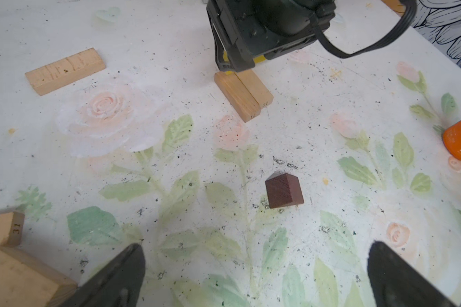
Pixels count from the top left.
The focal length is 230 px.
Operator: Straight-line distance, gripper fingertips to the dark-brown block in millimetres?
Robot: 156 millimeters.
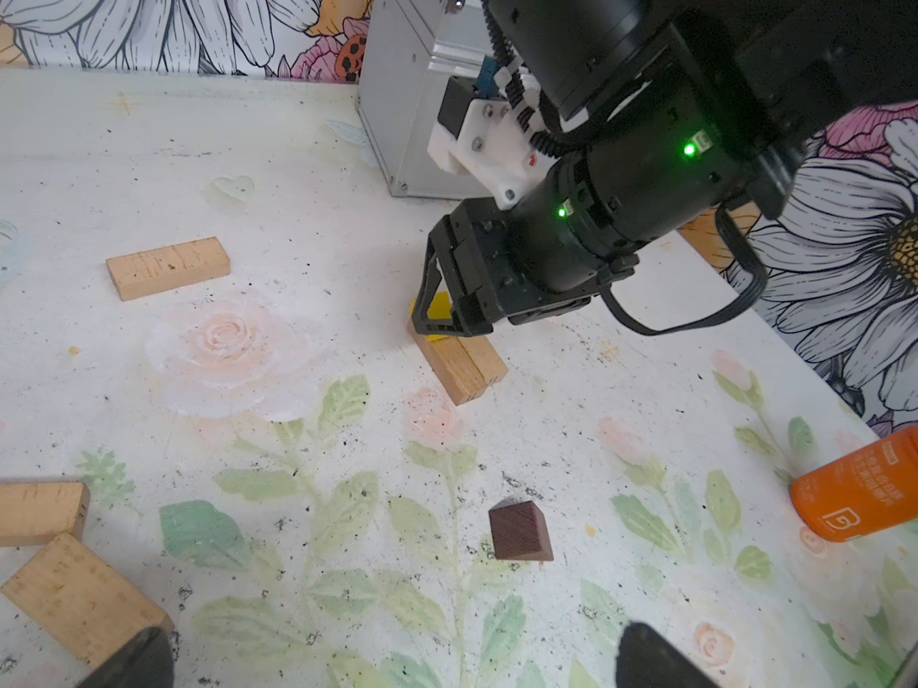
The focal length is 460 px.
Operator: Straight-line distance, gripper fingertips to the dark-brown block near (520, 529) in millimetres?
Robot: 204 millimeters.
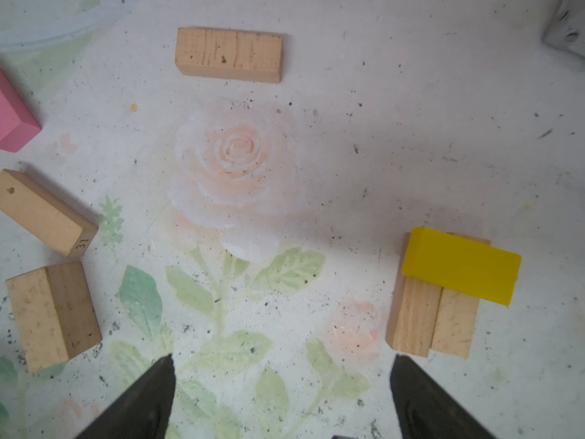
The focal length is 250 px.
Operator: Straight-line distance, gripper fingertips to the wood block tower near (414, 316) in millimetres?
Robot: 115 millimeters.
